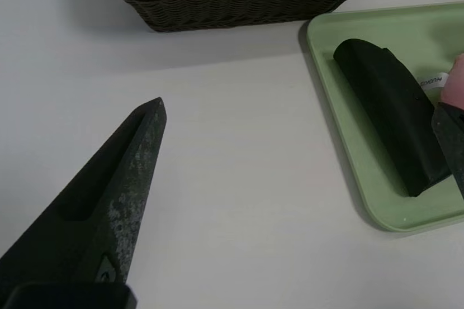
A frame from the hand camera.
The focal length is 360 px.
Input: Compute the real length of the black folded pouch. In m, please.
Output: 0.167 meters
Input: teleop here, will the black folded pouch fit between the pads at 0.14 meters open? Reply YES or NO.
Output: YES
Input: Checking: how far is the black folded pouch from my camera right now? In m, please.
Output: 0.359 meters
